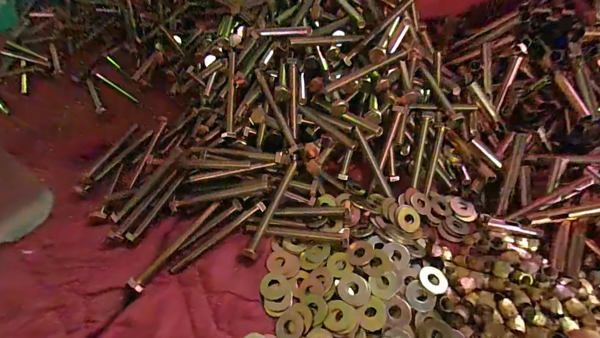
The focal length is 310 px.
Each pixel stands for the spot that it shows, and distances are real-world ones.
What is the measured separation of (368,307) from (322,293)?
0.038m

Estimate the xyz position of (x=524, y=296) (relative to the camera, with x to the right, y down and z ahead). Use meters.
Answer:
(0.178, 0.101, 0.245)

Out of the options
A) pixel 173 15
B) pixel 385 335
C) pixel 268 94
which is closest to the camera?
pixel 385 335

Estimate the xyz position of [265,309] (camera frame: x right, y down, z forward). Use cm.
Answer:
(-3.0, 12.0, 26.4)

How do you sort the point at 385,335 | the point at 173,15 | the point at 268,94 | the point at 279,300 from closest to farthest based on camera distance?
the point at 385,335 → the point at 279,300 → the point at 268,94 → the point at 173,15

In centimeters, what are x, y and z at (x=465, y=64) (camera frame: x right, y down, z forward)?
(19.9, -12.5, 37.8)

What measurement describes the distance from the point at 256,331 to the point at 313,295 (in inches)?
2.17

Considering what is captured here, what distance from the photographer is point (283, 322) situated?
0.257 m

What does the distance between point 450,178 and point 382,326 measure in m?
0.184

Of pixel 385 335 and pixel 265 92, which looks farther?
pixel 265 92

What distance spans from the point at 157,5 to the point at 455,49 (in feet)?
1.524

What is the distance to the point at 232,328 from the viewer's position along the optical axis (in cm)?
25.5

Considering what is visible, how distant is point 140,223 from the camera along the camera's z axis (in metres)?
0.313

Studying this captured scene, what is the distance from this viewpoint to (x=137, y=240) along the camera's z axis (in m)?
0.308

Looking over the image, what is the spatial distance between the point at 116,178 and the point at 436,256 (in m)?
0.347

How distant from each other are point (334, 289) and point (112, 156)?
29.3cm

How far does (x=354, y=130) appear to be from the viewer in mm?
317

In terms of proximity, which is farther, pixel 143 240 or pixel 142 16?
pixel 142 16

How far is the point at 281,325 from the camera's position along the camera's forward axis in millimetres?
255

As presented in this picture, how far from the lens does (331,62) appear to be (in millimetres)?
344

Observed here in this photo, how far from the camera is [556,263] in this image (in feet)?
0.884

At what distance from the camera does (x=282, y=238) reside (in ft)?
1.011

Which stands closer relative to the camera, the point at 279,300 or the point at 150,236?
the point at 279,300
